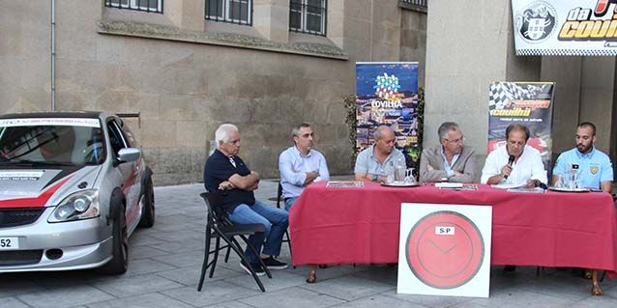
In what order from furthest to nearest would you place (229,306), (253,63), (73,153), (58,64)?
(253,63), (58,64), (73,153), (229,306)

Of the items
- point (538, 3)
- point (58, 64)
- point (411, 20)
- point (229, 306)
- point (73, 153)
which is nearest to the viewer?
point (229, 306)

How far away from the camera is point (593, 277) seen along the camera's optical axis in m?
5.65

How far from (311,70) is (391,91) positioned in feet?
17.0

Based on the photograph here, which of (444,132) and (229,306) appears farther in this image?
(444,132)

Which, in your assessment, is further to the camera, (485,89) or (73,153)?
(485,89)

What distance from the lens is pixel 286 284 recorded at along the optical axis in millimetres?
5919

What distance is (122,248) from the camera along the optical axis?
5.99 meters

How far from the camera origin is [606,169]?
6552 mm

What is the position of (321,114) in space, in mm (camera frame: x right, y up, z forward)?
(315, 962, 15244)

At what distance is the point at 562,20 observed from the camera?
8674 millimetres

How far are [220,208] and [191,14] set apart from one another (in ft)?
25.0

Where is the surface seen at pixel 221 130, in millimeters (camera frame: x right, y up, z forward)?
(-850, 228, 6161)

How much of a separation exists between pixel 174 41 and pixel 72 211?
299 inches

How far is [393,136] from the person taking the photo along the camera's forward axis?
6.82 m

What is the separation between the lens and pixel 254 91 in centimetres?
1392

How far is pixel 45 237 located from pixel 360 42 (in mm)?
11742

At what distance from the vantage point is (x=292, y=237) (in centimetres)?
582

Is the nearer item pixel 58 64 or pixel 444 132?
pixel 444 132

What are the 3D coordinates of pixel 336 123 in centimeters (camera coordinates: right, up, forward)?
(68, 77, 1557)

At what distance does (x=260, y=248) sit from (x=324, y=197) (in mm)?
961

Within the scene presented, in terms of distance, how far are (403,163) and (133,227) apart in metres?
3.16

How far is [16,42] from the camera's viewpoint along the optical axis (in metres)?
10.6
